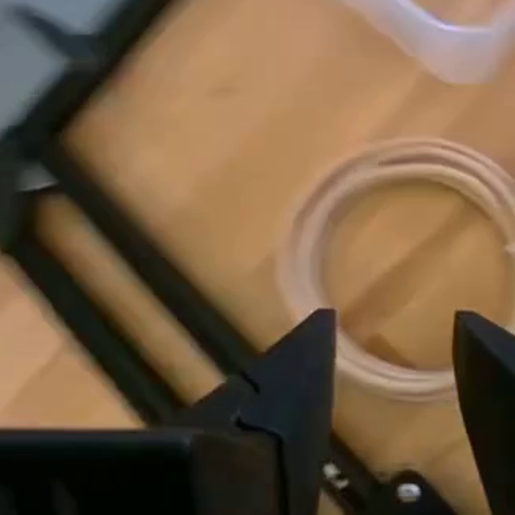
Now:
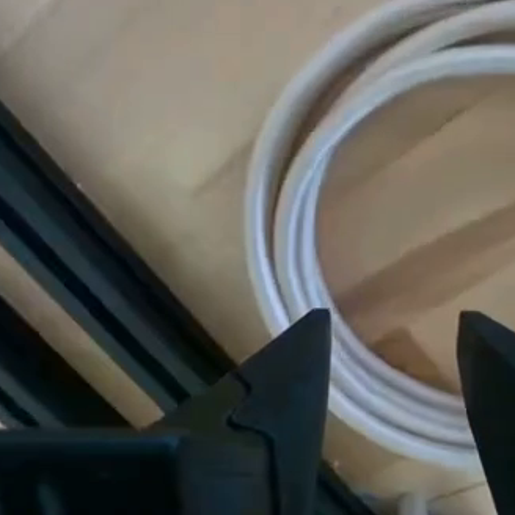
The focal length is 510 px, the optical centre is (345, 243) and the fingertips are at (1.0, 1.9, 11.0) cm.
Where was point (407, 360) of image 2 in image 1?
[384, 353]
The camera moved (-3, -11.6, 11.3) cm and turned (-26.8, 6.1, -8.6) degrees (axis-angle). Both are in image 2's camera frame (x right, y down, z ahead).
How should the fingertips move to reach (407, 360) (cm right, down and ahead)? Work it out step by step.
Match in image 1: (384, 353)
Lens distortion: small
With the camera's turn undone = (384, 353) rotated by (26.8, -6.1, 8.6) degrees = (330, 111)
Parallax in y = 111 − 360 = -249 px
Pixels from centre = 111 − 243 = -132 px
Depth = (focal length × move down − pixels from centre × move ahead) / parallax = (510 × (-11.6) − (-132) × 11.3) / (-249) = (-5916 − (-1491.6)) / (-249) = -4424.4 / (-249) = 17.8 cm
Right of the camera = (x − centre x) × depth / focal length = (407 − 345) × 17.8 / 510 = 2.2 cm
Down from the camera = (y − centre y) × depth / focal length = (360 − 243) × 17.8 / 510 = 4.1 cm
Offset = (right, down, depth) − fingertips = (2.2, 4.1, 17.8) − (1.0, 1.9, 11.0) = (1.2, 2.2, 6.8) cm
Between the fingers? no
